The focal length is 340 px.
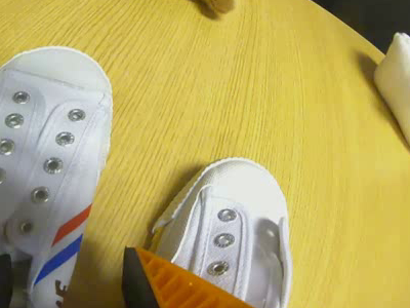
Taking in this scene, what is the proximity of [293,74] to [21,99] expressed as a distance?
0.325m

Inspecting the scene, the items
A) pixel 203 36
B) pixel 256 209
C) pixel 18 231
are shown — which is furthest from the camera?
pixel 203 36

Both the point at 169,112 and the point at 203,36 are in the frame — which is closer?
the point at 169,112

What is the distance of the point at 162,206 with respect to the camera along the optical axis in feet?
0.721

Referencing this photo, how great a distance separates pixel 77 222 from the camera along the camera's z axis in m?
0.125

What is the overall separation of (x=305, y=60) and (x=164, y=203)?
310mm

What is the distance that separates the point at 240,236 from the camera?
163 mm

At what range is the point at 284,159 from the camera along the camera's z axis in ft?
0.988

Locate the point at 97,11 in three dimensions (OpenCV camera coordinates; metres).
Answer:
(-0.095, -0.159, 0.289)

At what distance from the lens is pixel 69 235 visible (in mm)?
121

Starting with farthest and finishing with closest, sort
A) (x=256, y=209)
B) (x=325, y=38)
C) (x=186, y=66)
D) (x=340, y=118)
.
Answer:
(x=325, y=38) > (x=340, y=118) > (x=186, y=66) > (x=256, y=209)

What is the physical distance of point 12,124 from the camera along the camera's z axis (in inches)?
5.05

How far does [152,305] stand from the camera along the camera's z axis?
10.3 cm

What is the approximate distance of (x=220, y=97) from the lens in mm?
302

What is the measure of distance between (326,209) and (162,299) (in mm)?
233

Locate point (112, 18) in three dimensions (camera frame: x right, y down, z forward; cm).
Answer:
(-8.2, -15.0, 29.2)

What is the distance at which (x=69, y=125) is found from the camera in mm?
140

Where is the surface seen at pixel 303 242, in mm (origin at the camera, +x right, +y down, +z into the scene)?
(89, 83, 269)

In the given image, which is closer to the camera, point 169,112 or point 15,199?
point 15,199

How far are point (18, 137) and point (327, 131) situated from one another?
12.60 inches

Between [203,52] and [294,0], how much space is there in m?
0.342
